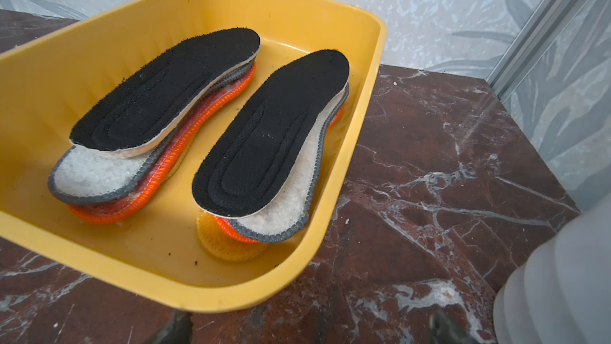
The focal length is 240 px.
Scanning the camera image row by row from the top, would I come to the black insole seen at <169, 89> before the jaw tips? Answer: Yes.
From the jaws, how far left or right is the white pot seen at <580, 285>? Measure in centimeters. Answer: 12.3 centimeters to the right.
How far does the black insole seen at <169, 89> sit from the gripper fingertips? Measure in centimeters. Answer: 21.9 centimeters.
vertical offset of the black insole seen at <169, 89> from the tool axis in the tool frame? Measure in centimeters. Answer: 6.6 centimeters up.
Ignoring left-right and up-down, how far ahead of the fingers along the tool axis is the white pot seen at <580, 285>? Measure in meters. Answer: 0.016 meters.
